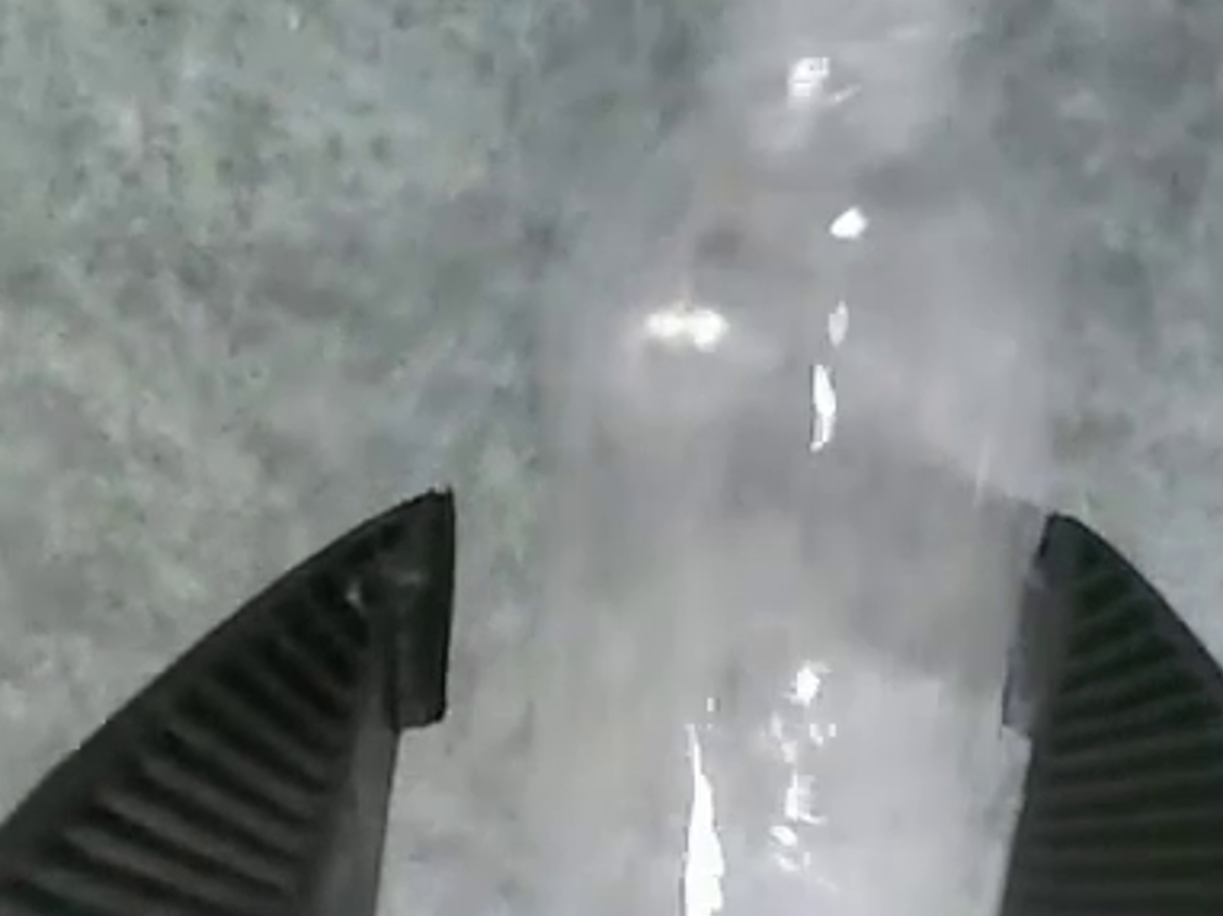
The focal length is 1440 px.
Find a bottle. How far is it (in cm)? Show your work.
Position in the image: (795, 395)
Endpoints: (557, 497), (1040, 514)
Apparent span = √((1040 − 557)² + (514 − 497)²) = 483 px
Actual span ≈ 5.0 cm
Depth = focal length × actual span / apparent span = 1440 × 5.0 / 483 = 14.9 cm
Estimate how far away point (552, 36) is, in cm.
13.5
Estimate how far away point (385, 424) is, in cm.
15.0
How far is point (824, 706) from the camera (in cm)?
15.3
